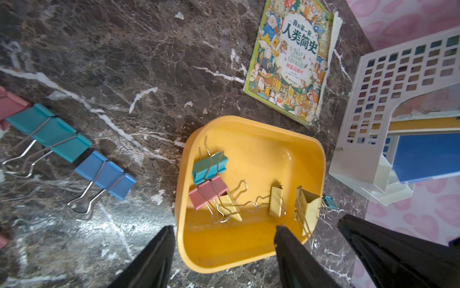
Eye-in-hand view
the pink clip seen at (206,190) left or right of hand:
left
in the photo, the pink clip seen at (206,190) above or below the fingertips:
above
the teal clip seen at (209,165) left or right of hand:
left
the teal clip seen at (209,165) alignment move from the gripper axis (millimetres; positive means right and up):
[-20, -33]
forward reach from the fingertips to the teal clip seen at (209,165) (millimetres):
117
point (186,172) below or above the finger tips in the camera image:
above
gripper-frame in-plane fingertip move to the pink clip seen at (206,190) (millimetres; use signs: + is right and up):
[-24, -65]
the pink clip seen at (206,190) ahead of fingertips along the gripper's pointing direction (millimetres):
107
